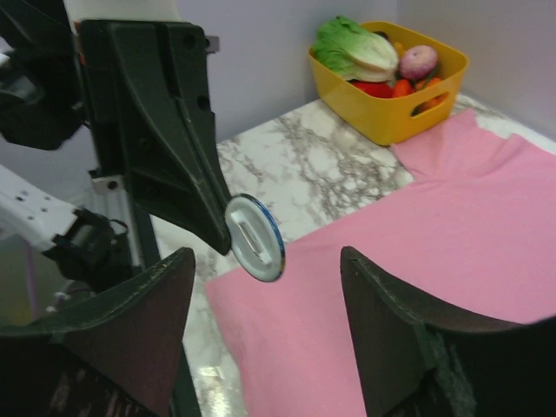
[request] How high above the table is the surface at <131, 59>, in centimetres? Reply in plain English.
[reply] Measured up from the table, the surface at <131, 59> is at 39.3 centimeters.
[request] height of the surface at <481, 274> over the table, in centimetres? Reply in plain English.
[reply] Relative to the table, the height of the surface at <481, 274> is 0.0 centimeters.
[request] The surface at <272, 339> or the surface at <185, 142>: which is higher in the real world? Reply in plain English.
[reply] Of the surface at <272, 339> and the surface at <185, 142>, the surface at <185, 142> is higher.
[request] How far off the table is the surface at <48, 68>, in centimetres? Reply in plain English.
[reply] Measured up from the table, the surface at <48, 68> is at 37.2 centimeters.
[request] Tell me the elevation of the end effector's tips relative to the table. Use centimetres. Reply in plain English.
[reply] To bring its tips level with the table, the hand must descend 33.2 centimeters.
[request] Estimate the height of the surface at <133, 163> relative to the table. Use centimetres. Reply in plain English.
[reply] Relative to the table, the height of the surface at <133, 163> is 34.3 centimeters.
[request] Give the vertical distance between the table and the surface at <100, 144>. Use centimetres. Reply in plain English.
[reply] Relative to the table, the height of the surface at <100, 144> is 35.3 centimeters.
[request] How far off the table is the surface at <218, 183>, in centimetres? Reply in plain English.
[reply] The surface at <218, 183> is 33.8 centimeters above the table.
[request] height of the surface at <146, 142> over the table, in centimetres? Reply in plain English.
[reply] Relative to the table, the height of the surface at <146, 142> is 35.0 centimeters.
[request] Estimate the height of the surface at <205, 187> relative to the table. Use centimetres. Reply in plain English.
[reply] Relative to the table, the height of the surface at <205, 187> is 34.1 centimeters.
